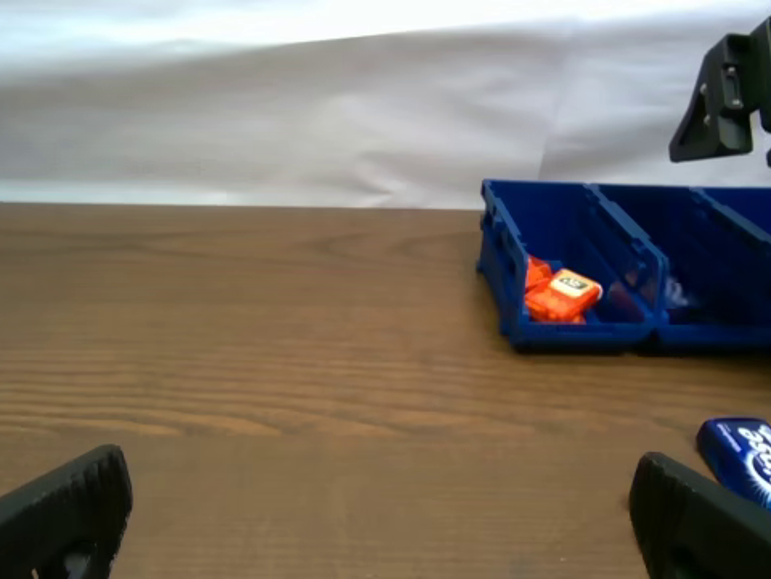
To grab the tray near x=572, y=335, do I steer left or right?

right

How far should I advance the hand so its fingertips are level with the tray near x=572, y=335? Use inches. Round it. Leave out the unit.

10

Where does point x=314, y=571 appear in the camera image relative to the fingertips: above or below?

below

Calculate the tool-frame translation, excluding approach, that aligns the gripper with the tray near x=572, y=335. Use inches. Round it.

5 to the right, 5 down

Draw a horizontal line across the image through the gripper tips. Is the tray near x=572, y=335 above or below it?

above

